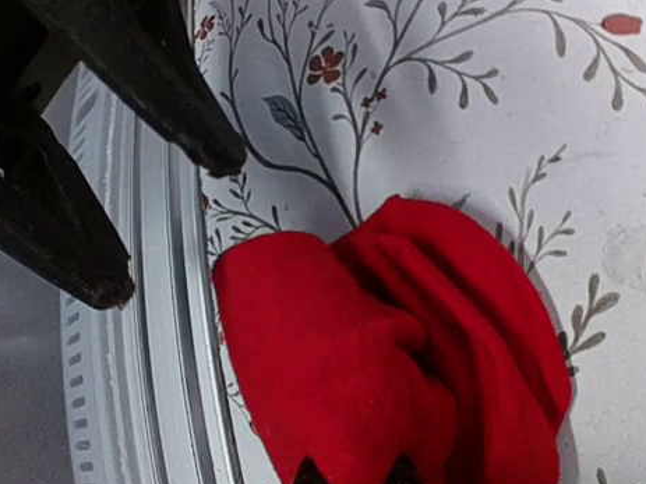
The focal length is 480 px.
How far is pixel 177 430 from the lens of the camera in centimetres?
16.3

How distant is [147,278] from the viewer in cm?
19.3

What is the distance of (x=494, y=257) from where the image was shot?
0.101m

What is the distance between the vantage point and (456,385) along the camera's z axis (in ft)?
0.306

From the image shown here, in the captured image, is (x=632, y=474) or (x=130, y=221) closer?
(x=632, y=474)

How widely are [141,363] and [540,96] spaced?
173 mm

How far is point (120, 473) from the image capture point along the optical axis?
17.9 centimetres

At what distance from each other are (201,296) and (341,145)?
0.074m

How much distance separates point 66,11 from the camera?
7.0 centimetres

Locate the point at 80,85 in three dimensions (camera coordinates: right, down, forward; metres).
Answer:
(-0.175, -0.109, 0.298)

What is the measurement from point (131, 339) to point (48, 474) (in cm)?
12.9

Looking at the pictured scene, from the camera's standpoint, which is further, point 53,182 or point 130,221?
point 130,221

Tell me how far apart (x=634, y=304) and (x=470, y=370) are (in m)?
0.038

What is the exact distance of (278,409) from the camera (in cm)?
8.7

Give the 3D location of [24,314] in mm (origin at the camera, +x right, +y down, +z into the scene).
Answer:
(-204, 50, 280)

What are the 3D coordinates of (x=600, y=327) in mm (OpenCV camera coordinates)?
(59, 19, 89)

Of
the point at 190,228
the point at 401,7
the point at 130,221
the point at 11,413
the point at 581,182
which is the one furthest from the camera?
the point at 11,413

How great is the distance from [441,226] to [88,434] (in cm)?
19.5

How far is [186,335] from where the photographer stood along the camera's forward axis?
0.555 feet

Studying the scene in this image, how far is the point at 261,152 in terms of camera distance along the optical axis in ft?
0.538

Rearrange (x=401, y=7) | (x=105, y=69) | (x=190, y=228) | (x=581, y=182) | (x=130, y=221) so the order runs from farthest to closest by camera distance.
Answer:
1. (x=130, y=221)
2. (x=190, y=228)
3. (x=401, y=7)
4. (x=581, y=182)
5. (x=105, y=69)

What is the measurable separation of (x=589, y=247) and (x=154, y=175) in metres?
0.178

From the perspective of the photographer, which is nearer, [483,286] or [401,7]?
[483,286]
